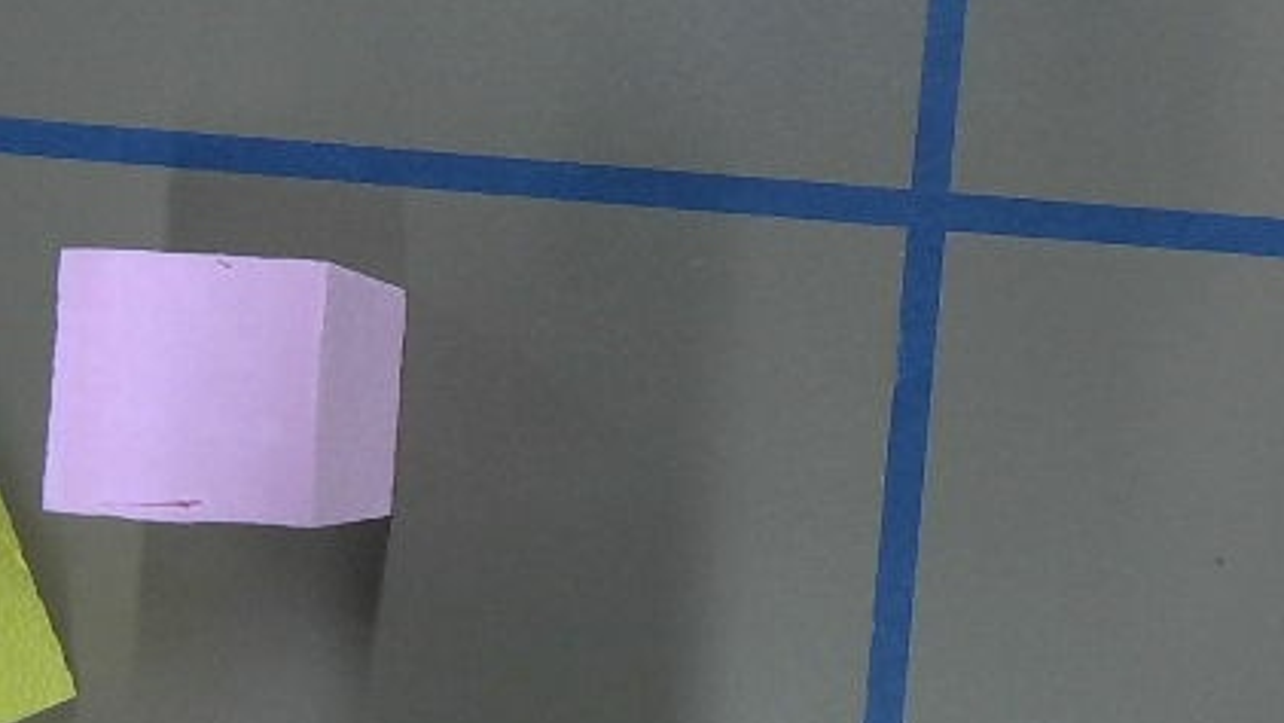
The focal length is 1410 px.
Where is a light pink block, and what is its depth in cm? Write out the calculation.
Location: (227, 385)
Endpoints: (53, 380), (397, 400)
Apparent size = sqrt((397 - 53)**2 + (400 - 380)**2) = 345 px
True size ~ 8.1 cm
Depth = focal length * true size / apparent size = 1410 * 8.1 / 345 = 33.1 cm
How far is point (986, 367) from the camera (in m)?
0.368
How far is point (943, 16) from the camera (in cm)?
37.2
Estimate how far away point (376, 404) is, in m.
0.355
